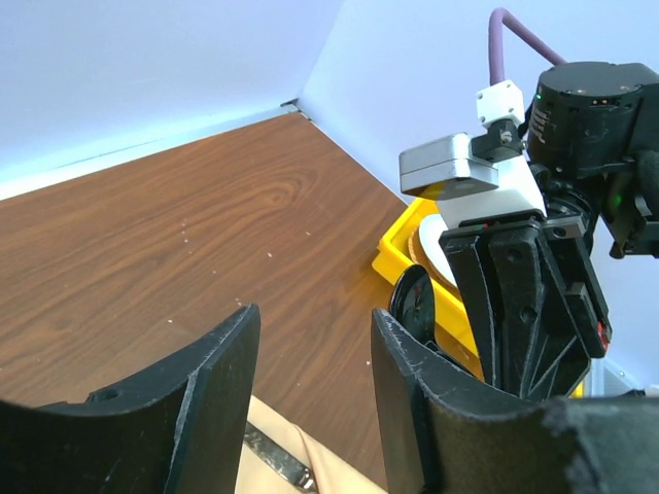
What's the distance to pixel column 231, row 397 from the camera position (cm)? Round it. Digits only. 11
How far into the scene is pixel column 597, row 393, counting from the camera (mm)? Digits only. 697
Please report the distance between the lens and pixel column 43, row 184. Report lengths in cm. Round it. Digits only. 46
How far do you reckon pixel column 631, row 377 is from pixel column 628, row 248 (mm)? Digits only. 685
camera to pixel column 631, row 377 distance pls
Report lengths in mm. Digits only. 779
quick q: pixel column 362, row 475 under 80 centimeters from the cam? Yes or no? Yes
